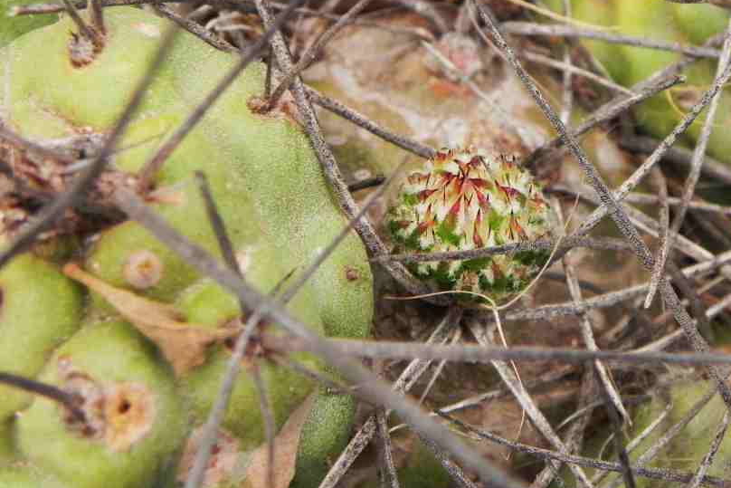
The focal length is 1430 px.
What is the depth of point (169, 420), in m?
0.171
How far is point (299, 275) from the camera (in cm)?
18.3
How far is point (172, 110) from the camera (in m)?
0.180
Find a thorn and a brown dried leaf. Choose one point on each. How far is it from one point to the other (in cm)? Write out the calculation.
Thorn: at (71, 9), depth ≈ 17.8 cm
Brown dried leaf: at (156, 321), depth ≈ 16.8 cm
Difference in the image plane ≈ 4.0 cm
Depth difference = 17.8 − 16.8 = 1.0 cm
Distance = √(difference in the image plane² + depth difference²) = √(4.0² + 1.0²) = 4.1 cm
